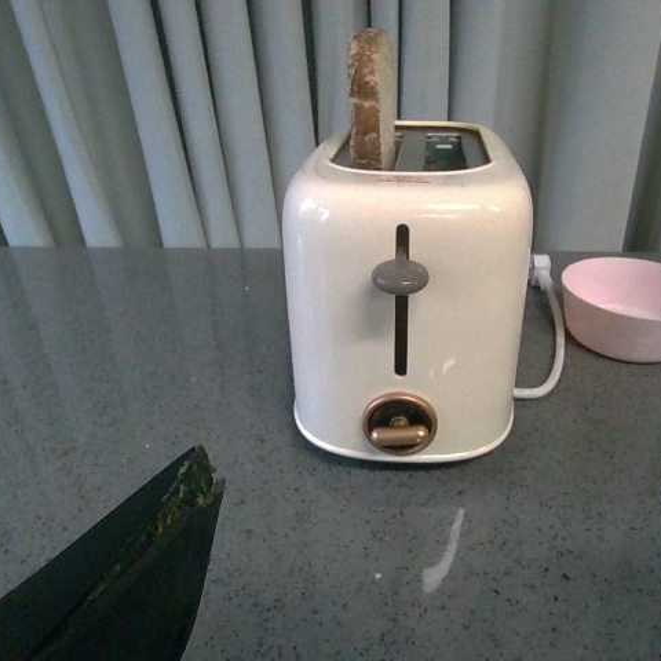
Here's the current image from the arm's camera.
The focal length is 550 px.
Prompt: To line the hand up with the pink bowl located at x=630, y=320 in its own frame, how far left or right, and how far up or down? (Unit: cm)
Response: It's 16.6 cm right and 11.3 cm down in the gripper's frame.

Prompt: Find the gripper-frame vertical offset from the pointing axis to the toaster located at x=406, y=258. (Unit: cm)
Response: The up/down offset of the toaster located at x=406, y=258 from the tool axis, in the end effector's frame, is 2.2 cm down.

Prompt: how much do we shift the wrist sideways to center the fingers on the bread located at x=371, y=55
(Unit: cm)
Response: Close to 1.5 cm left.

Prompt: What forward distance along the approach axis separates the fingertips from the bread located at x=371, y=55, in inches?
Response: 9.8 in ahead.

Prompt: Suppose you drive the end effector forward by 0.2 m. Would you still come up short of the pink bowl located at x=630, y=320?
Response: Yes.

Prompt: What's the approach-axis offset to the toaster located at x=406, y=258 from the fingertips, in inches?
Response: Approx. 5.9 in.

